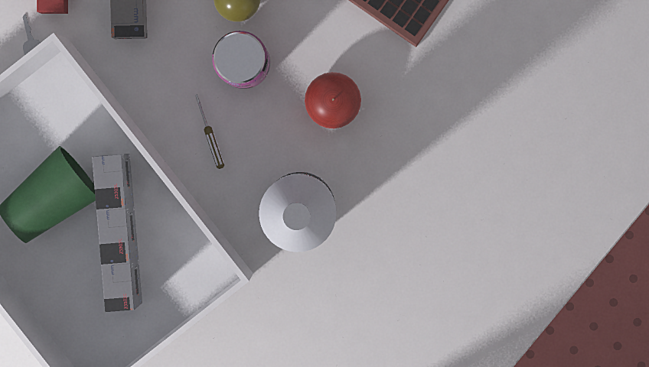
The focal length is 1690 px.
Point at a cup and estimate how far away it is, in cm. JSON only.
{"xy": [47, 196], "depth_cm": 207.6}
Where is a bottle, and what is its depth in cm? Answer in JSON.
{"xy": [298, 212], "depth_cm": 184.5}
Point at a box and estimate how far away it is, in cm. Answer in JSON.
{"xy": [117, 232], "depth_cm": 206.5}
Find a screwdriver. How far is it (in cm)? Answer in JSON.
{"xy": [211, 141], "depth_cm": 214.3}
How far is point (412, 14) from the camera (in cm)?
213.6
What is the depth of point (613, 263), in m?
2.866
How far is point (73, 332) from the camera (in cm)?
215.7
